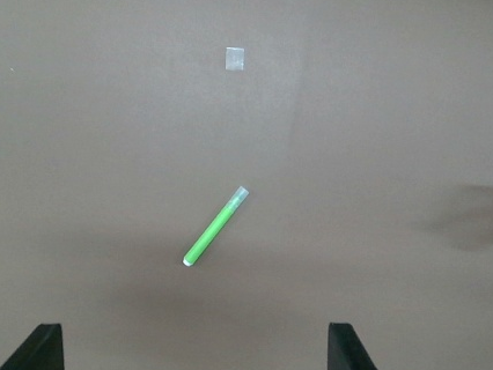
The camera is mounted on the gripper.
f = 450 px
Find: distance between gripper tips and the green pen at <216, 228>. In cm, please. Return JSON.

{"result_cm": 45.0}

